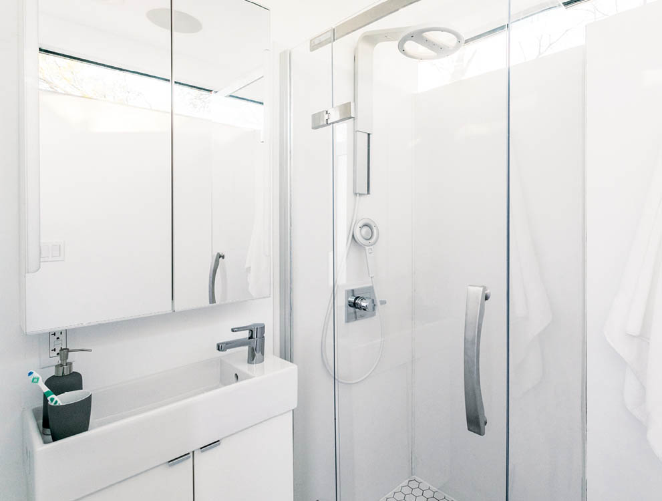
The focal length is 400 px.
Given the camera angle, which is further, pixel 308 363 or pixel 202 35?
pixel 308 363

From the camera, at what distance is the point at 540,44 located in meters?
1.05

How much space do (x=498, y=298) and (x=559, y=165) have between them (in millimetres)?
393

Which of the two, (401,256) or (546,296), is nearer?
(546,296)

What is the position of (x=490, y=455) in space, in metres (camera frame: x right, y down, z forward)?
(0.46, 0.59, 1.15)

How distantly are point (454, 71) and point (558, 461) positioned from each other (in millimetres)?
1135

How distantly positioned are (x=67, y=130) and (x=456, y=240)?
1.13 metres

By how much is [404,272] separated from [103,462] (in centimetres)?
97

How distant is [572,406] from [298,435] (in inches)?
40.0

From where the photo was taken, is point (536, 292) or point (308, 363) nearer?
point (536, 292)

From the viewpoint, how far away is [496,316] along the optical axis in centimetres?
112

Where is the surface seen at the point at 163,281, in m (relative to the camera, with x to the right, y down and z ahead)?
(-0.53, 0.10, 1.28)

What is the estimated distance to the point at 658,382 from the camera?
1.12 meters

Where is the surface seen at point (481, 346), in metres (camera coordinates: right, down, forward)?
(0.43, 0.27, 1.14)

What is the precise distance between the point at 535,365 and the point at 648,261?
45 cm

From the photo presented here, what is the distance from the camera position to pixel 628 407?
1.22m

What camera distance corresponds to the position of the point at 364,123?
4.51 feet

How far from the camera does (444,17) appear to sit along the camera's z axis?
1142 mm

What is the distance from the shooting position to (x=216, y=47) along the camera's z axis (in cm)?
138

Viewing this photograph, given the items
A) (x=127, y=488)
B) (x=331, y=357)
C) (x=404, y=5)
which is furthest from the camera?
(x=331, y=357)

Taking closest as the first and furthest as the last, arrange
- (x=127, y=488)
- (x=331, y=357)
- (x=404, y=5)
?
(x=127, y=488) < (x=404, y=5) < (x=331, y=357)

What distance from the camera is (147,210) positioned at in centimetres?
124

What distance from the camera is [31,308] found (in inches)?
41.1
